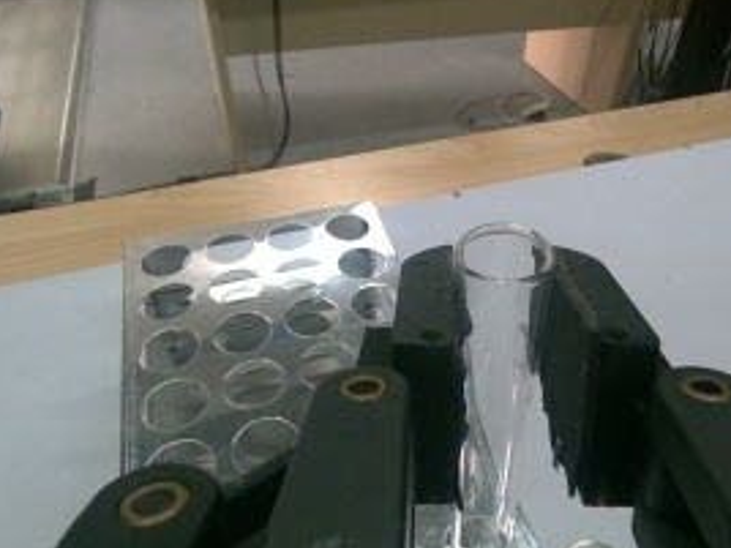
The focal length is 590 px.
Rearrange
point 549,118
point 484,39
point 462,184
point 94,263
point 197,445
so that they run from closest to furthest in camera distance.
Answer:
1. point 197,445
2. point 94,263
3. point 462,184
4. point 549,118
5. point 484,39

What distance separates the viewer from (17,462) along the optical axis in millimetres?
258

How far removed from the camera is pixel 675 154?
1.409ft

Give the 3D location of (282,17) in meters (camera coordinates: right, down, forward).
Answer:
(-0.184, -0.584, 1.394)

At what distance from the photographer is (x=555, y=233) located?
1.183ft

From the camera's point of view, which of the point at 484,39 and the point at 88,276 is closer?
the point at 88,276

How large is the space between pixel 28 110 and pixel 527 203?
2022 millimetres

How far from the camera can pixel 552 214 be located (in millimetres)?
375

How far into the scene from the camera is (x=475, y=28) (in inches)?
59.60

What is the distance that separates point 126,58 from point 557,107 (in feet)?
5.16

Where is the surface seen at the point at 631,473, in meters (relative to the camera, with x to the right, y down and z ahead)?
(0.038, 0.028, 0.079)

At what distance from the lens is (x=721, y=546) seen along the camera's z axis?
0.05m

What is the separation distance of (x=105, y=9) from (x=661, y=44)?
2.30 metres

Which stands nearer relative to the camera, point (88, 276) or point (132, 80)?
point (88, 276)

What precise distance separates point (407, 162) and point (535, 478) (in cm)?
28.6

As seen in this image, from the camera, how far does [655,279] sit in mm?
326

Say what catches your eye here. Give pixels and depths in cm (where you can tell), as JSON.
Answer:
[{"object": "silver metal rack", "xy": [219, 342], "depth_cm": 20.4}, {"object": "clear glass test tube", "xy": [495, 372]}]

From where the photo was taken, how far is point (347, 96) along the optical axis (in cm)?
200.8
